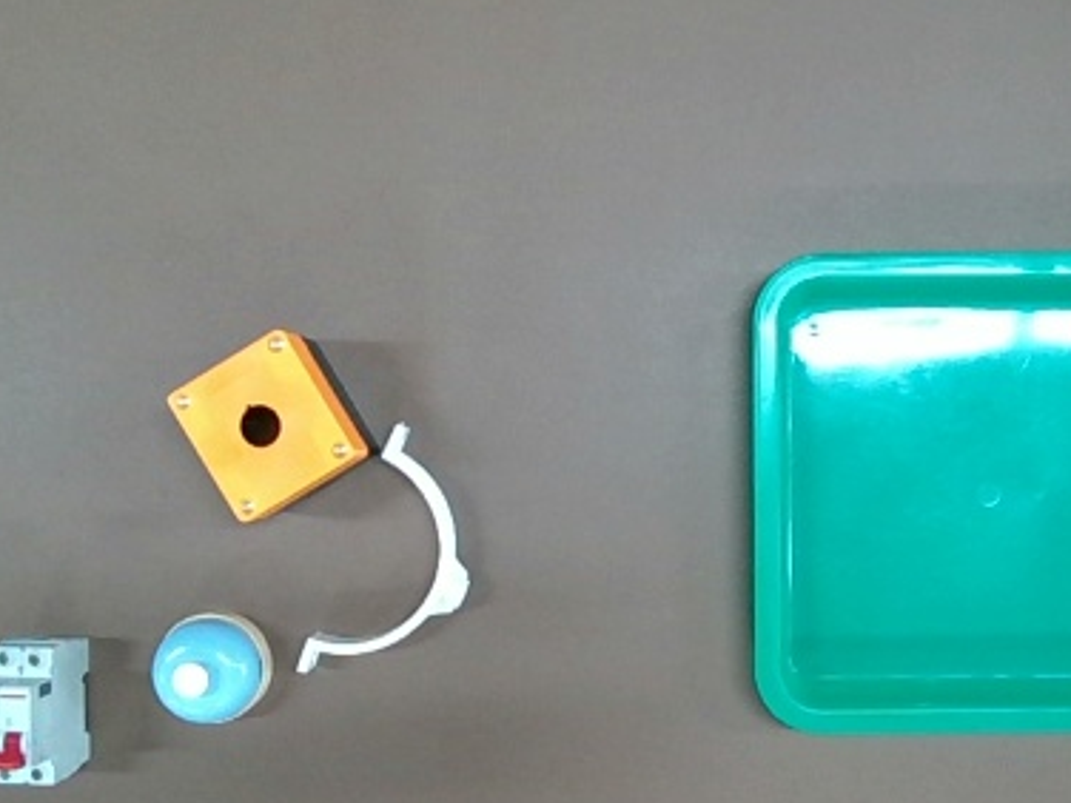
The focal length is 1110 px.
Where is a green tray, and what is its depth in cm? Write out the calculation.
Location: (1058, 476)
Opposite edges: (1056, 253), (1062, 726)
Size in pixels = sqrt((1062 - 1056)^2 + (726 - 253)^2) = 473 px
Real size ≈ 26.1 cm
Distance from the camera = focal length * real size / size in pixels = 1110 * 26.1 / 473 = 61.2 cm
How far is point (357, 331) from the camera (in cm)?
63.0
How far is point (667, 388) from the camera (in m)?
0.629
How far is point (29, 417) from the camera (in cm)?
63.6
